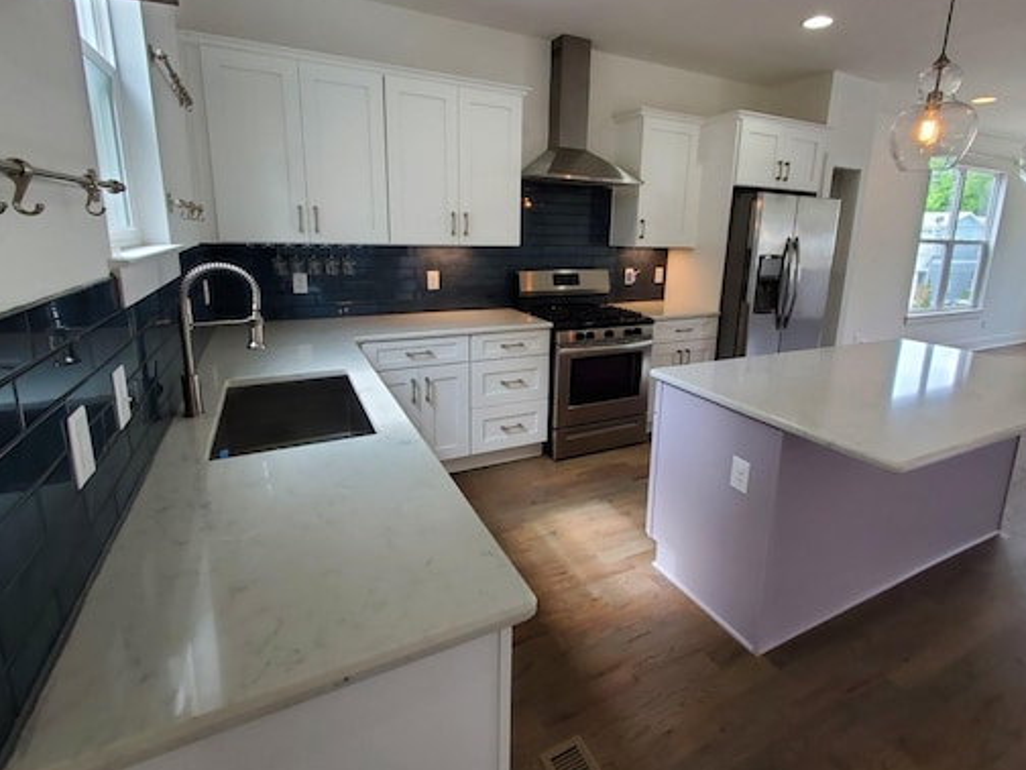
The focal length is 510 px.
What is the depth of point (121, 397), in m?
1.089
